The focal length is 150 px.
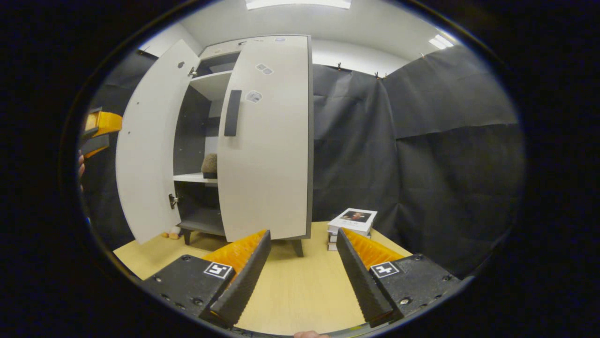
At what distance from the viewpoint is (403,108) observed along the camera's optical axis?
0.816 m

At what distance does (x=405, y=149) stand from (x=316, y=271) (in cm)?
102.6

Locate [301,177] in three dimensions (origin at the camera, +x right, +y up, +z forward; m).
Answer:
(0.002, -0.017, 0.437)

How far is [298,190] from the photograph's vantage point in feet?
1.433

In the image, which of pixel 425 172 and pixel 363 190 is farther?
pixel 363 190

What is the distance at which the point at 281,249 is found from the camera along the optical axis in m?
0.501

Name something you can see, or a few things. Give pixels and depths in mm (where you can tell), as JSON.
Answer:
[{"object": "shoe", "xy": [209, 165], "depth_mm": 365}, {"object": "wooden floor", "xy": [300, 290]}]

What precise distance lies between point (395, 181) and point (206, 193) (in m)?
1.257

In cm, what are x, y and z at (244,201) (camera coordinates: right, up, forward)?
(-15.1, -8.8, 37.8)

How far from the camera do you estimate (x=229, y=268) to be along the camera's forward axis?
6.6cm

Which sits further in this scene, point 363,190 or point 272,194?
point 363,190

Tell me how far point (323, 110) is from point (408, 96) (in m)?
0.673

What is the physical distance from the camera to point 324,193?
1003 millimetres

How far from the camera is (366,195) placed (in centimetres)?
102.4

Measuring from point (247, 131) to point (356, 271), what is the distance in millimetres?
396

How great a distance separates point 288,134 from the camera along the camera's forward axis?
410mm

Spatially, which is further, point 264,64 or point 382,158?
point 382,158

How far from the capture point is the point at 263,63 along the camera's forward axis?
35.3cm
